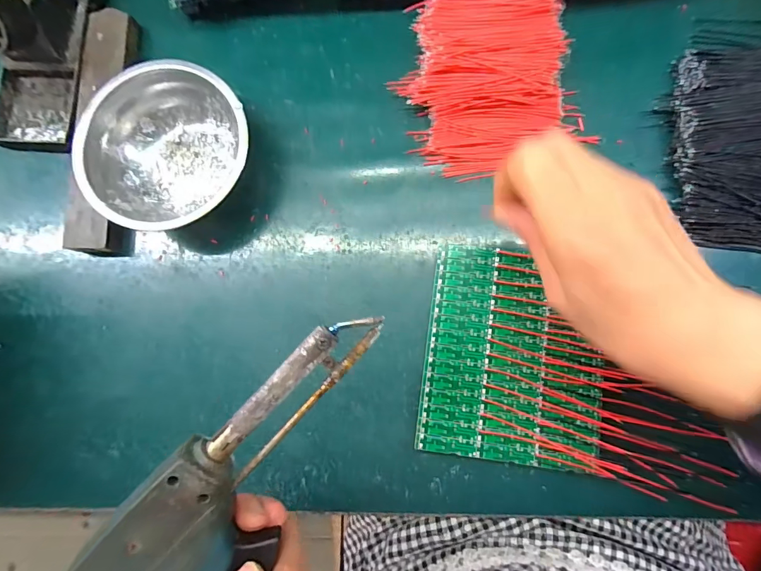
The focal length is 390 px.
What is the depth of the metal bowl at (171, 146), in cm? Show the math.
Edges: (71, 144), (249, 144)
Real size ~ 13.8 cm
Size in the image = 249 - 71 = 178 px
Depth = focal length * real size / size in the image = 390 * 13.8 / 178 = 30.2 cm
